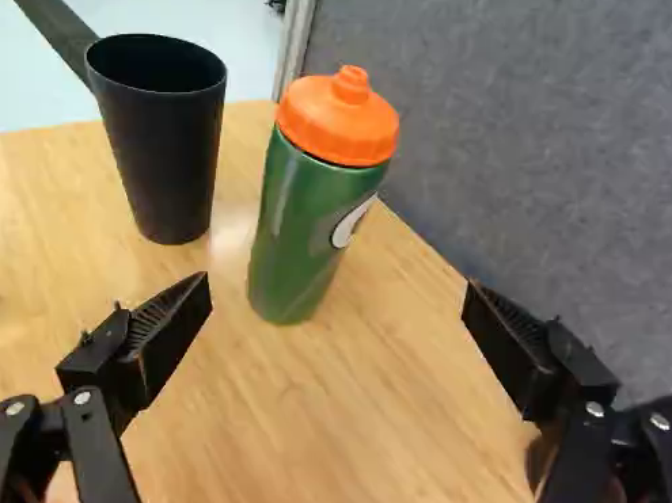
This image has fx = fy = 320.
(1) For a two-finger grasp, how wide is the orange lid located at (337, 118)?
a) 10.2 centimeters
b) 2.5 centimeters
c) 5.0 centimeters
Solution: c) 5.0 centimeters
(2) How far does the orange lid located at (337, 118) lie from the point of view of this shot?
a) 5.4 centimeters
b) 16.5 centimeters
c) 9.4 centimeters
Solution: b) 16.5 centimeters
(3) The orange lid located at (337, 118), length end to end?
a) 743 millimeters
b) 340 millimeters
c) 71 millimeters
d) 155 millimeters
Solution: c) 71 millimeters
